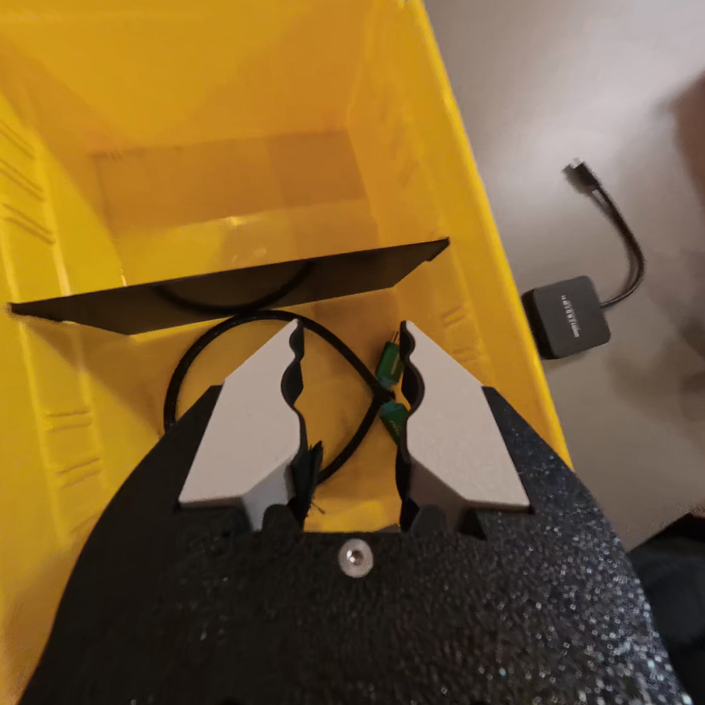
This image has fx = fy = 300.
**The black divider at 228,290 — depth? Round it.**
Approx. 16 centimeters

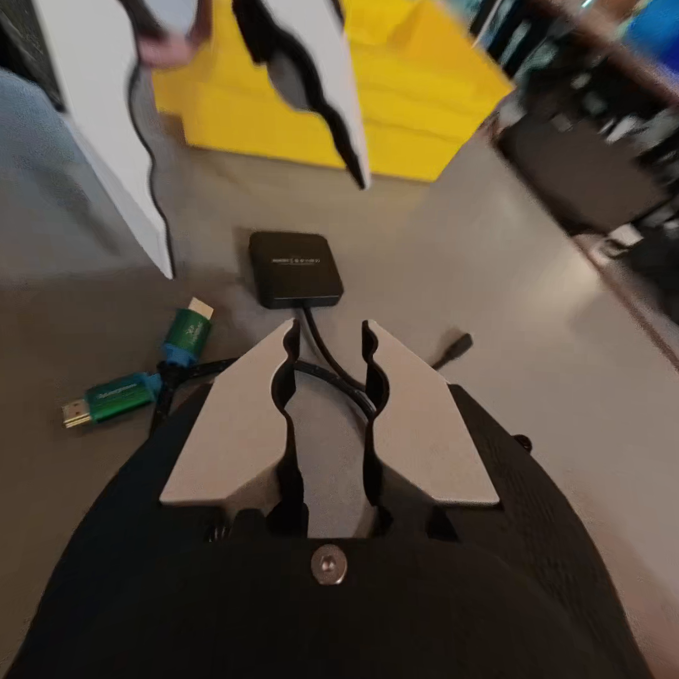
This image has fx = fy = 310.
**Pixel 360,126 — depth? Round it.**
Approx. 16 centimeters

